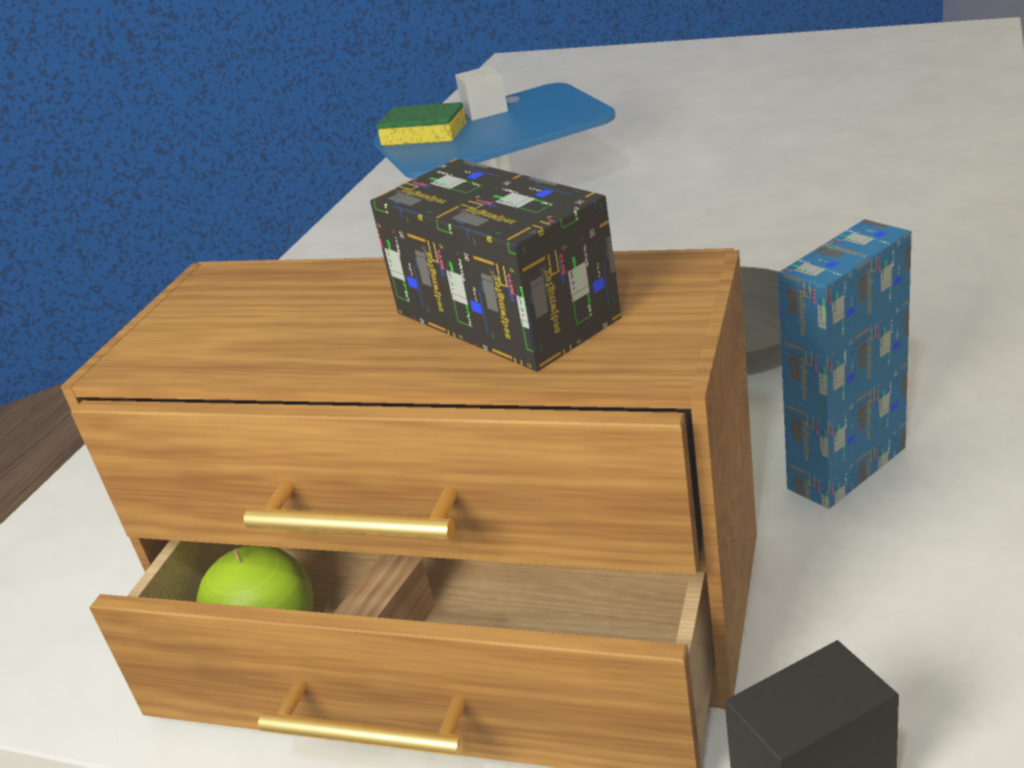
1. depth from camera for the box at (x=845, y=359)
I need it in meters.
0.736 metres
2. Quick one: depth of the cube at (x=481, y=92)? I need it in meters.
1.266 metres
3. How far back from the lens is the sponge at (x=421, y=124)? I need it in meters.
1.226 metres
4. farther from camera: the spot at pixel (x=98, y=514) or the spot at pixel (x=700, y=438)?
the spot at pixel (x=98, y=514)
